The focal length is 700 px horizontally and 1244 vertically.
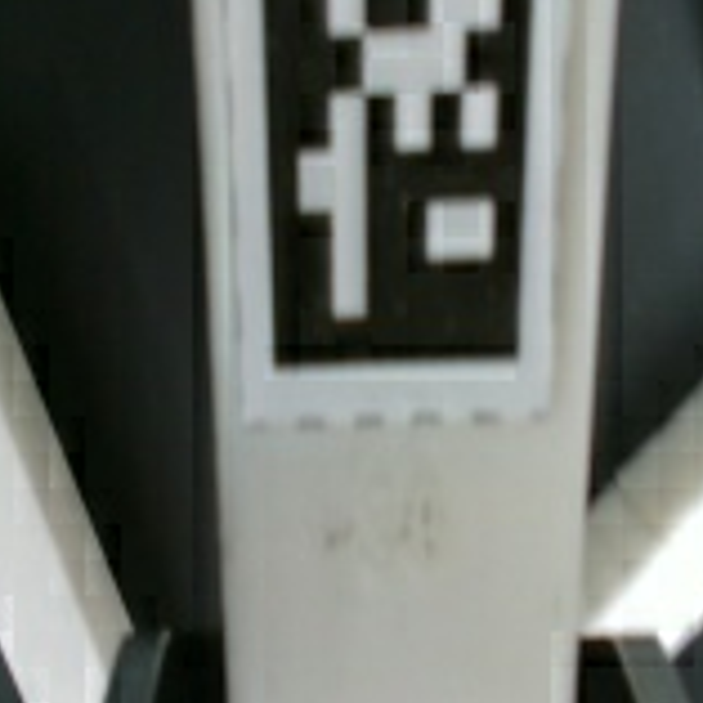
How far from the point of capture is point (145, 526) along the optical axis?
0.733 feet

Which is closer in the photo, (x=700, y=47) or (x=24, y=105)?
(x=24, y=105)

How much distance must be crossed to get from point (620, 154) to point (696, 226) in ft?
0.106

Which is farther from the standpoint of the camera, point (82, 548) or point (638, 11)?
point (638, 11)

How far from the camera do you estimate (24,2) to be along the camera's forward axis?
0.659 ft

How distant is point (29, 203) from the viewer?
0.680 ft

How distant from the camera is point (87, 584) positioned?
20.0 centimetres

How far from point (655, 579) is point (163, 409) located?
15.4cm

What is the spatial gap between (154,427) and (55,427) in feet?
0.095

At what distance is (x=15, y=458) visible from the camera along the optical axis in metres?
0.185

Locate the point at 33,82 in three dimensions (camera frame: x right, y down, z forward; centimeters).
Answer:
(-9.2, -4.4, 20.4)

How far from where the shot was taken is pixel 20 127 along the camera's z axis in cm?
20.4

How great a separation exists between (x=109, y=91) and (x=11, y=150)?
3.0 centimetres

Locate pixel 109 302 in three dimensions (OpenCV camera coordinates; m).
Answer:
(-0.074, -0.008, 0.214)

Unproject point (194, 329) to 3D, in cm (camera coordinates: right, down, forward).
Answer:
(-4.9, -0.4, 21.9)

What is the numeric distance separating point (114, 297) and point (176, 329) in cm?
1.9

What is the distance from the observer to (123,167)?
211 millimetres

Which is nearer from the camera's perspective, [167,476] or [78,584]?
[78,584]

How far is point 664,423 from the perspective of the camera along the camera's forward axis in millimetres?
250

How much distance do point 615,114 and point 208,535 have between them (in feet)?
0.506

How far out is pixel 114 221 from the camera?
0.212m
